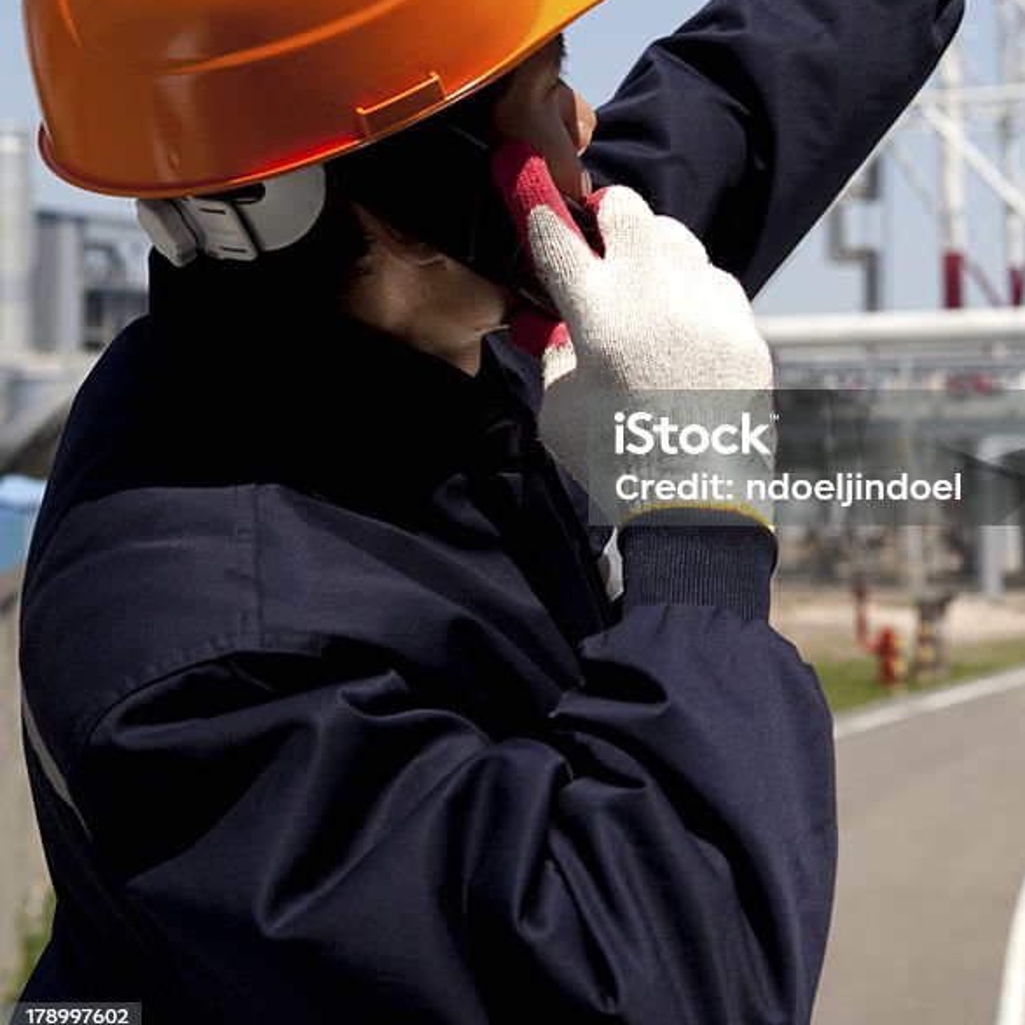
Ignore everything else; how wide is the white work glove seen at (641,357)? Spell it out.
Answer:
Ten centimetres
